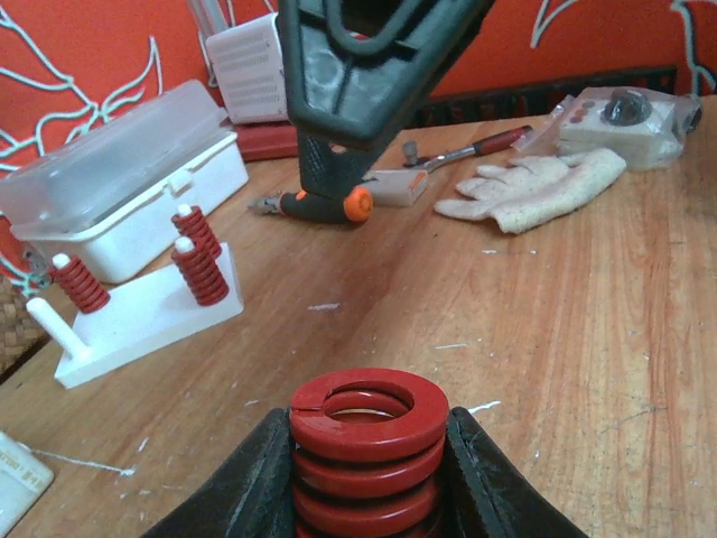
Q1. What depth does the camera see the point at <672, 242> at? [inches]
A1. It's about 12.0 in away.

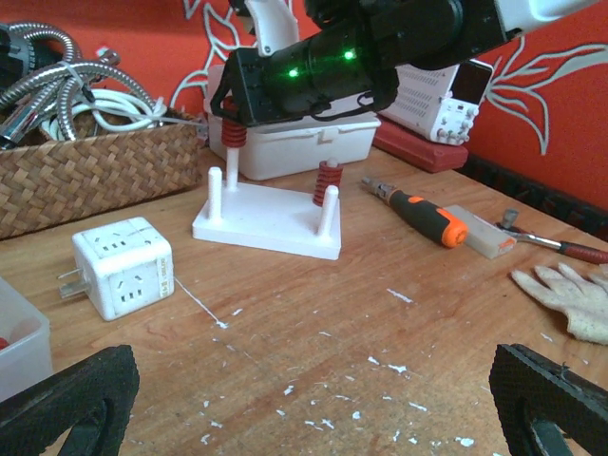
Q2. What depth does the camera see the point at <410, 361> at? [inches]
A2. It's about 11.7 in away.

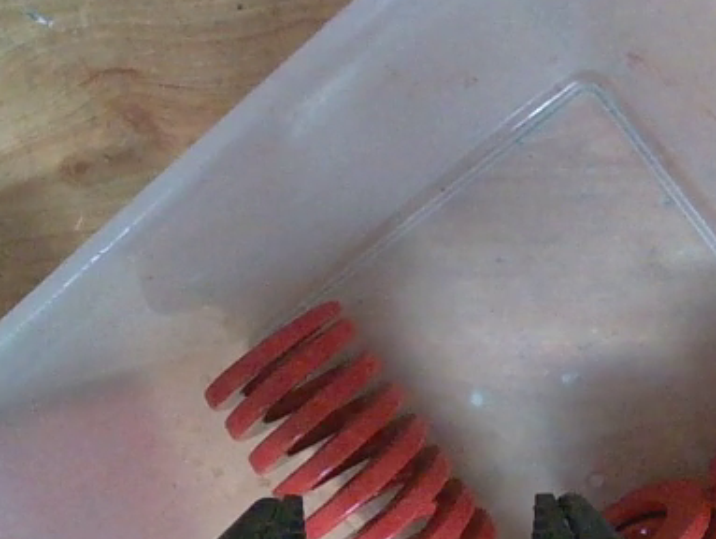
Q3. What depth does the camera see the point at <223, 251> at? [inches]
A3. It's about 4.4 in away.

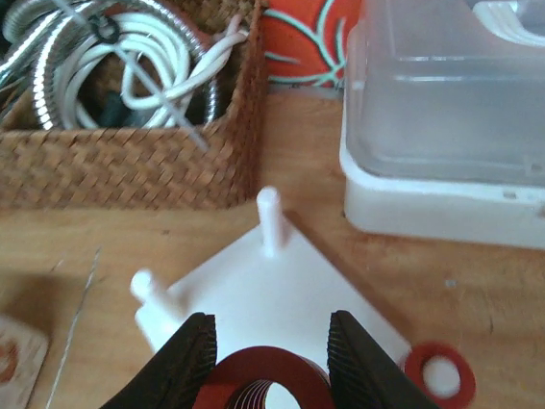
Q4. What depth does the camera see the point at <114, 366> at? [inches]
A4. It's about 9.3 in away.

